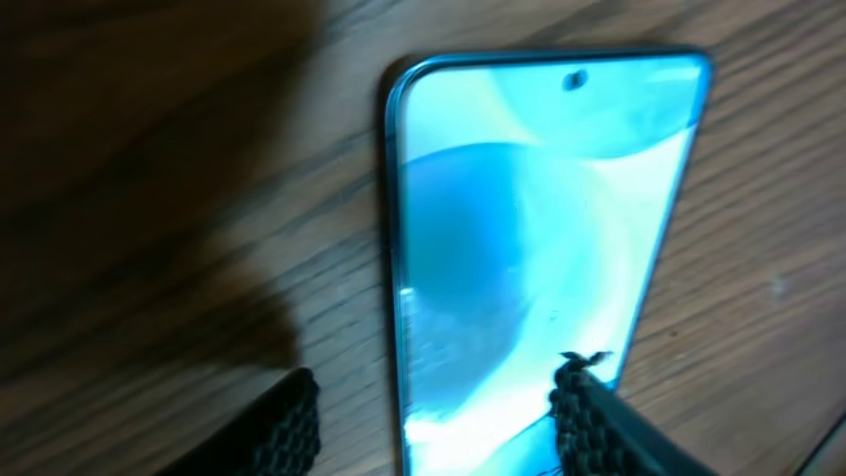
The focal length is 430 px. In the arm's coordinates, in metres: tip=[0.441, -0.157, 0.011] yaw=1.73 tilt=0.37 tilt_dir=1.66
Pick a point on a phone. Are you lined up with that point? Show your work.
Phone: pixel (538, 139)
Where the gripper would land: (404, 359)
Error right in the picture ~ 0.027 m
Error up in the picture ~ 0.051 m
Picture right, in the arm's axes = (cos(yaw), sin(yaw)) = (cos(1.73), sin(1.73)) = (-0.159, 0.987)
Picture up, in the arm's axes = (-sin(yaw), cos(yaw)) = (-0.987, -0.159)
Move = error right * picture right + error up * picture up = 0.027 * (-0.159, 0.987) + 0.051 * (-0.987, -0.159) = (-0.055, 0.019) m
Goal = tip + move = (0.441, -0.157) + (-0.055, 0.019) = (0.386, -0.138) m
Length of the move = sqrt((-0.055)**2 + 0.019**2) = 0.058 m
Lined up (within 0.02 m)? 0.058 >= 0.02, so no
